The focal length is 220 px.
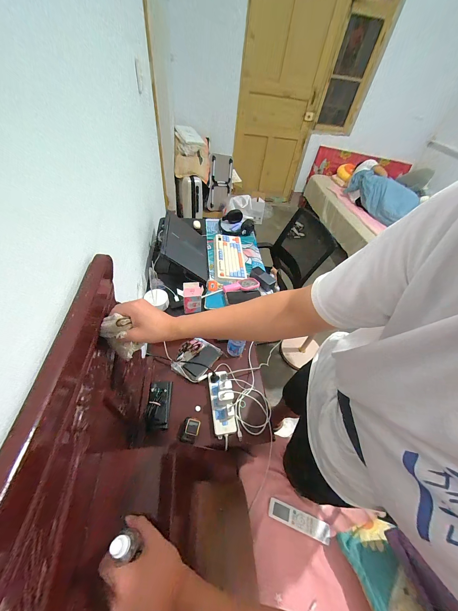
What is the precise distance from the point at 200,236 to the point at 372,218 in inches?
74.17

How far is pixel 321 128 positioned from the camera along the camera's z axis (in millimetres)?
2136

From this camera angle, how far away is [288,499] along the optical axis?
0.723 meters

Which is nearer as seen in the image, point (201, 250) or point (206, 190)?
point (201, 250)

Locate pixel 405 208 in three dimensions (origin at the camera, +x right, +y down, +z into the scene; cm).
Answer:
(167.3, -91.8, 206.9)

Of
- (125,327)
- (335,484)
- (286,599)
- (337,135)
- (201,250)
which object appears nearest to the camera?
(125,327)

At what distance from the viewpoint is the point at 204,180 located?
2.052m

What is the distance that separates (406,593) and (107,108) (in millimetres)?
1880

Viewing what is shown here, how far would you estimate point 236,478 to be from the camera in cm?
68.8

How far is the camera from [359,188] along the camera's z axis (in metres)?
2.019

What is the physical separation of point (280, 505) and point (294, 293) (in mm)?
731

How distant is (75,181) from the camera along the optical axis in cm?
126.8

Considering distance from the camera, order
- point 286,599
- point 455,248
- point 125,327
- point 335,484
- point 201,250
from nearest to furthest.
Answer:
point 455,248 < point 125,327 < point 335,484 < point 286,599 < point 201,250

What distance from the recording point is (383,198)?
2034mm

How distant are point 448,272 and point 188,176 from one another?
2.244 metres

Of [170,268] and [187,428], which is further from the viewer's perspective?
[170,268]

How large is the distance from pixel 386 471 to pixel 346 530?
615mm

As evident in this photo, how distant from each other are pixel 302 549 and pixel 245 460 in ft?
0.932

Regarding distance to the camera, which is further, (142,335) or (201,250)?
(201,250)

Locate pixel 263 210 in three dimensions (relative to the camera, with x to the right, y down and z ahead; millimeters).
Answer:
(411, -1123, 2566)

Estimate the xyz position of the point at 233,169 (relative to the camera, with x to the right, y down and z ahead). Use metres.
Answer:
(0.049, -1.520, 2.442)

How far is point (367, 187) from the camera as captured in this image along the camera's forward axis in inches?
78.16

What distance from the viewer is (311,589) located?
599 millimetres
